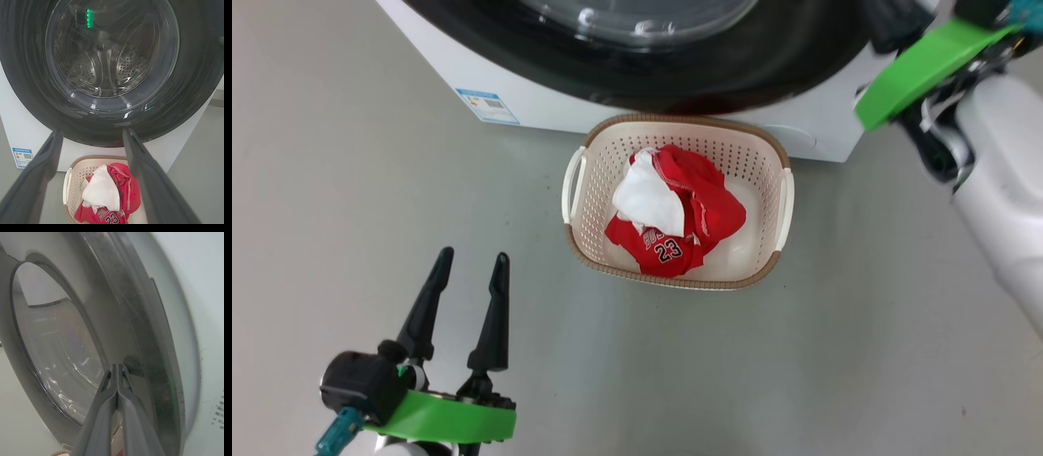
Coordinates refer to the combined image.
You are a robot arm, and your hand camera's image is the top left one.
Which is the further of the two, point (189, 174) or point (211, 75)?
point (189, 174)

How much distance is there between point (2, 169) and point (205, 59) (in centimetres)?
73.5

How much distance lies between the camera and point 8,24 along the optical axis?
25.8 cm

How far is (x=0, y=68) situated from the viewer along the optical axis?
0.326m

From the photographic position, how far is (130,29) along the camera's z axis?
38.5 centimetres

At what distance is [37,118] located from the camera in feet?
1.275

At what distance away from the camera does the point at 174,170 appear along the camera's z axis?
2.452ft

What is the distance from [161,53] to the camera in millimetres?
405

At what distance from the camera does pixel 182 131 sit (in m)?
0.493

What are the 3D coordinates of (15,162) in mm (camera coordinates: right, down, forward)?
(-354, 188, 508)

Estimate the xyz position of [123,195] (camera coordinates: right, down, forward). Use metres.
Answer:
(0.038, 0.259, 0.460)

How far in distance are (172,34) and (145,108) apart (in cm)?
19.6

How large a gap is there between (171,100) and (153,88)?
5.9cm

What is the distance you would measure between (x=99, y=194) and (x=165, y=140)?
27.5 cm

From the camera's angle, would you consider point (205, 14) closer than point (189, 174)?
Yes

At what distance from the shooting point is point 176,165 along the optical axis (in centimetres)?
77.7

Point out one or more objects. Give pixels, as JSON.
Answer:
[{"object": "large round door", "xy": [24, 78]}]
